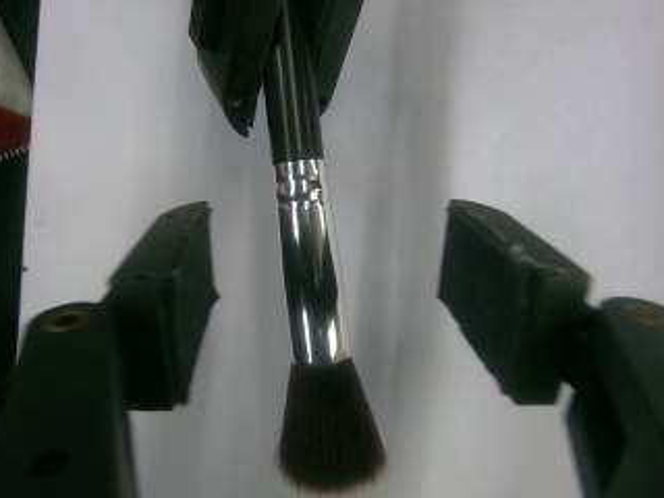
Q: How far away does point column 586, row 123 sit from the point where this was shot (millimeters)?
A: 158 mm
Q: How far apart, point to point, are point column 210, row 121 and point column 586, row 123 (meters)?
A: 0.132 m
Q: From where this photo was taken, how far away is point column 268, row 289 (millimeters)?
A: 164 mm
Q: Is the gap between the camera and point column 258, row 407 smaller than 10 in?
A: yep
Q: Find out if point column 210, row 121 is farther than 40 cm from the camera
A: nope
